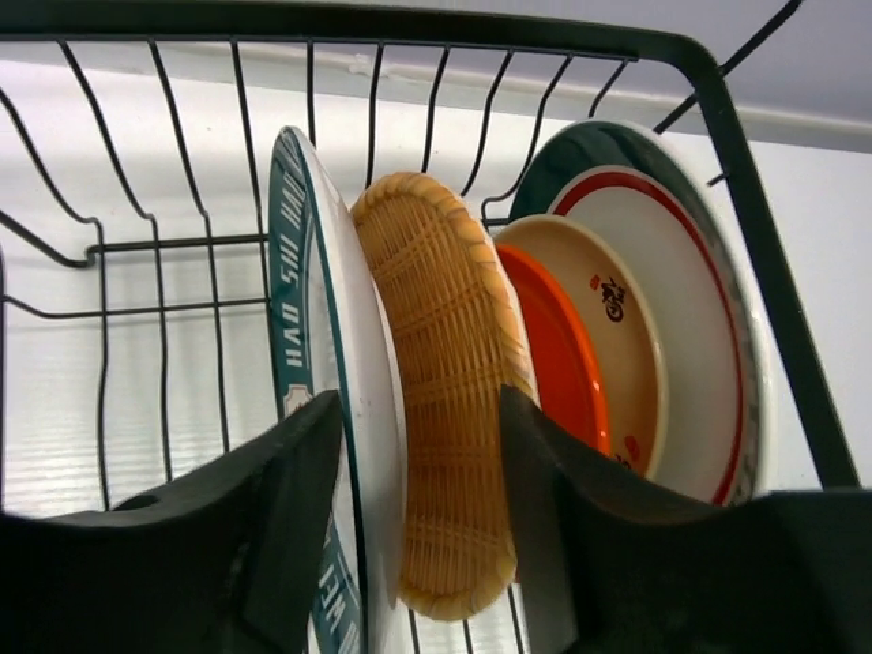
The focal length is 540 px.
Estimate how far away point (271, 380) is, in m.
0.29
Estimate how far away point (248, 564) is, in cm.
7.5
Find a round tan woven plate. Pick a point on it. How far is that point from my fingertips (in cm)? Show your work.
Where the fingertips would meet: pixel (419, 400), depth ~ 14.9 cm
Round tan woven plate: pixel (450, 299), depth ~ 18.0 cm
Forward = object depth - fingertip depth = 18.0 - 14.9 = 3.1 cm
Right of the fingertips ~ 0.9 cm
Down from the fingertips ~ -3.0 cm
Distance = sqrt(forward**2 + right**2 + down**2) = sqrt(3.1**2 + 0.9**2 + (-3.0)**2) = 4.4 cm
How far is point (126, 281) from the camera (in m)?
0.29
